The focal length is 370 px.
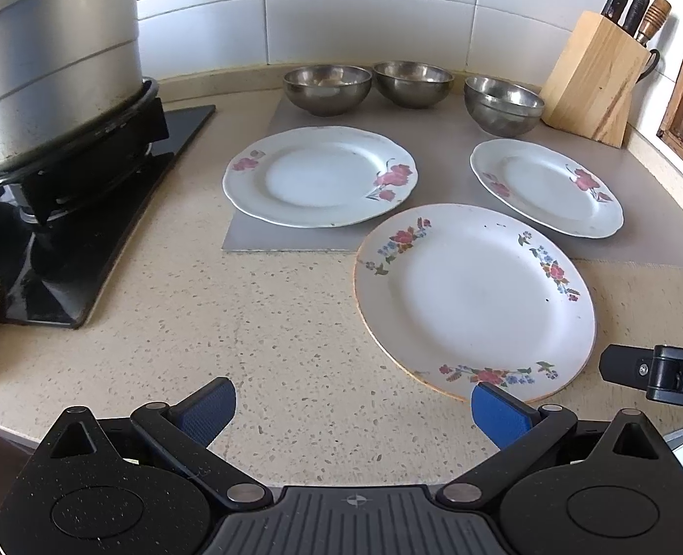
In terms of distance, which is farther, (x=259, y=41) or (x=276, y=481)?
(x=259, y=41)

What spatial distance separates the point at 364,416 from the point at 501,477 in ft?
0.429

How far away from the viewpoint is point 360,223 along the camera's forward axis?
28.8 cm

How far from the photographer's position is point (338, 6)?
441mm

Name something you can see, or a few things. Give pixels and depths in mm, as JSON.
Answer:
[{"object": "steel bowls", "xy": [328, 88], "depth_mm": 388}, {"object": "grey mat", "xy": [455, 130], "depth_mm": 422}, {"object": "larger orange-rimmed plate", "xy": [475, 297], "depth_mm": 234}, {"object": "speckled counter", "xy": [269, 312], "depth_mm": 233}]

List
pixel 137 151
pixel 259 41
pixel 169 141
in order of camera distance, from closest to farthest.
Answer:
pixel 137 151 < pixel 169 141 < pixel 259 41

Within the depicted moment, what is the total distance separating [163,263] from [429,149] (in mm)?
294

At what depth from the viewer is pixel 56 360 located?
0.201m

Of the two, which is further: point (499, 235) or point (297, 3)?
point (297, 3)

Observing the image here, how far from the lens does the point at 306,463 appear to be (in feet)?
0.550

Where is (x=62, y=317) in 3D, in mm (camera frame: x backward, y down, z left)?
(-218, 26, 211)

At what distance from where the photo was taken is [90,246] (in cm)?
26.9

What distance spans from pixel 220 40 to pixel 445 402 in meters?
0.583

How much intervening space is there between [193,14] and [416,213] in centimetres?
49.1

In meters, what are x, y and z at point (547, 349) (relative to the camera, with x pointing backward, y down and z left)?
(-0.202, 0.044, -0.129)

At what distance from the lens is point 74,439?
0.071m

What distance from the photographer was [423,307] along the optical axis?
0.228 m

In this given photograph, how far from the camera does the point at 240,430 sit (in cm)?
17.9
